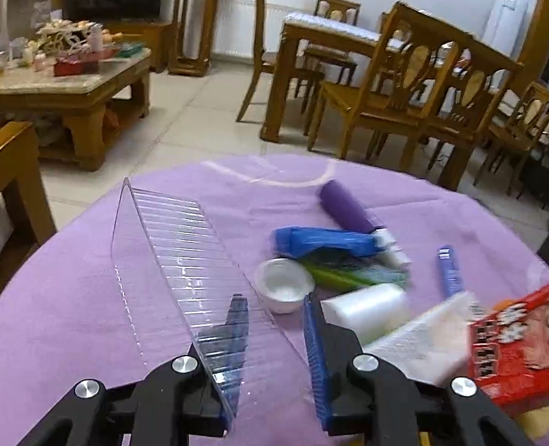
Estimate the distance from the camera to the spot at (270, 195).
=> About 30 centimetres
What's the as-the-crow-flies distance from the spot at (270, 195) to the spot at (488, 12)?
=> About 391 centimetres
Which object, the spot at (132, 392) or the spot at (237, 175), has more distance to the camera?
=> The spot at (237, 175)
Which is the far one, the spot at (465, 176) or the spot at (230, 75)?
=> The spot at (230, 75)
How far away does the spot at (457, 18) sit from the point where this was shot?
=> About 254 centimetres
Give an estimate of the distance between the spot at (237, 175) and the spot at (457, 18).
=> About 370 centimetres
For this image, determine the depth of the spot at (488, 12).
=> About 240 centimetres
